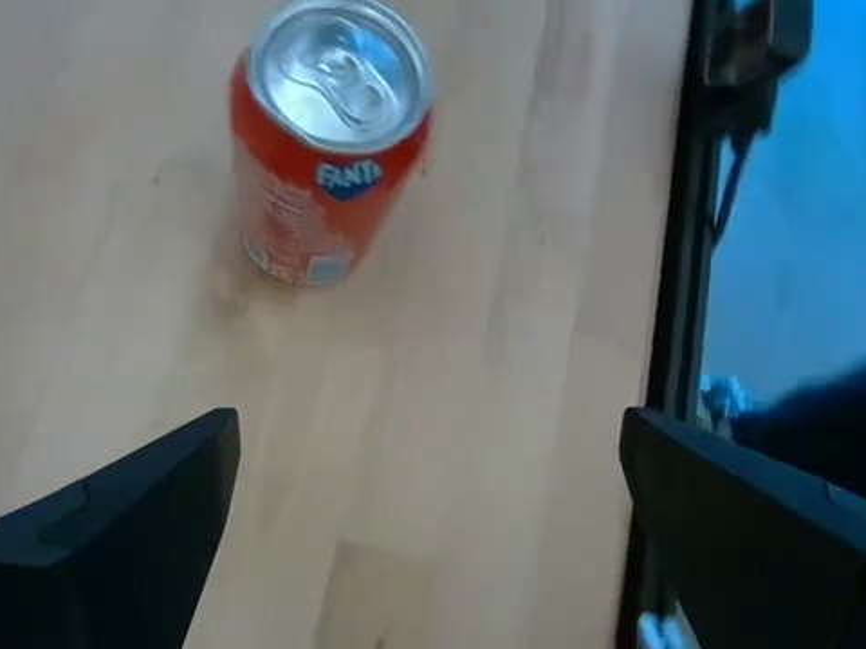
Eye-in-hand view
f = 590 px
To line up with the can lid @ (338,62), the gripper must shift left.
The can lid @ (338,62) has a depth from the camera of seventeen centimetres.
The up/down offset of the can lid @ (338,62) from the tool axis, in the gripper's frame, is seven centimetres up.
